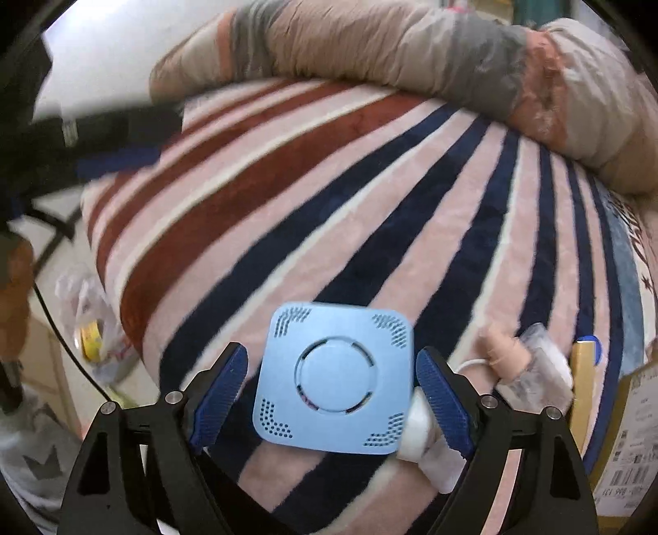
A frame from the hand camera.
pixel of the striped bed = (370, 198)
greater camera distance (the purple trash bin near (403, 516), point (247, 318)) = not found
